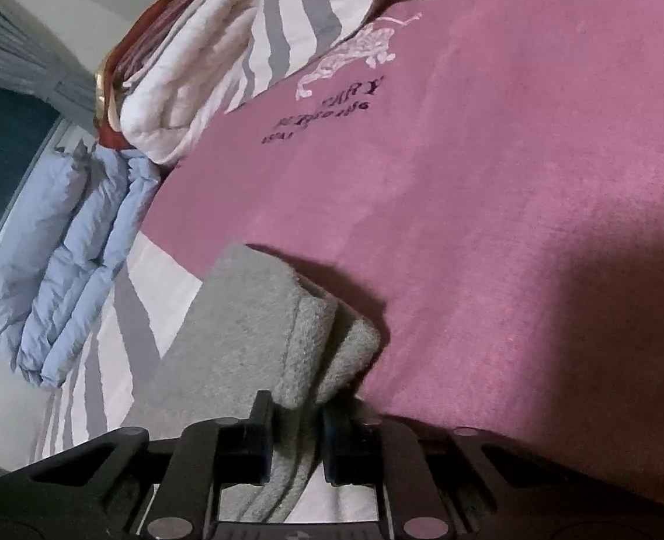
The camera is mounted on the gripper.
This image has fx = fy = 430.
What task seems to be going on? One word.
Folding
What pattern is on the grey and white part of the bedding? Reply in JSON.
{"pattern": "stripes"}
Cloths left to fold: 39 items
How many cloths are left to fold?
There are 39 items left to fold.
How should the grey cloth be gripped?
Pinch a fold gently
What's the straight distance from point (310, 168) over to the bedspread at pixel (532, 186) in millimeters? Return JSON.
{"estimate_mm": 161}
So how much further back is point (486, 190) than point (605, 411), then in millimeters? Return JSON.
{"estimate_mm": 63}
